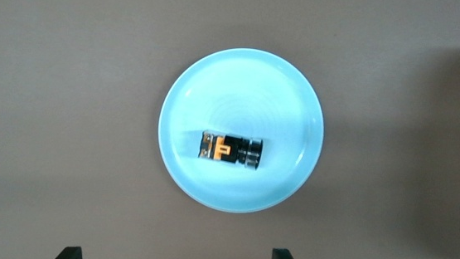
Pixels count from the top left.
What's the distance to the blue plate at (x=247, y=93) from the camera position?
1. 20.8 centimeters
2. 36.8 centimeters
2
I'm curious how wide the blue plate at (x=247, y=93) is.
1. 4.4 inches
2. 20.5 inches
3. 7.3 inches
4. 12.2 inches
3
